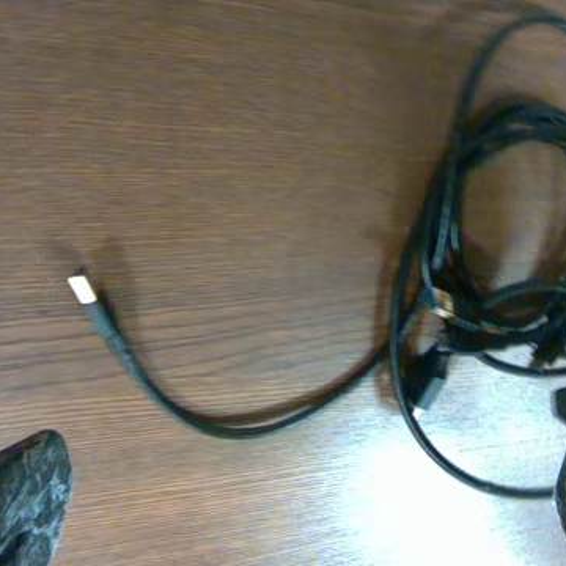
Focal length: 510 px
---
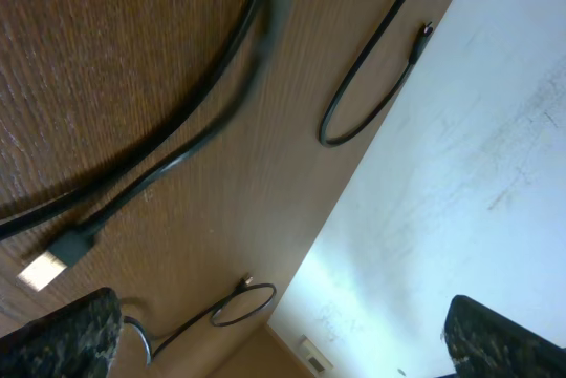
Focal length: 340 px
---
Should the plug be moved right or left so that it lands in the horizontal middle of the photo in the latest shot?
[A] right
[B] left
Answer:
A
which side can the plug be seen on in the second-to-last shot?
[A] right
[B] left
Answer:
A
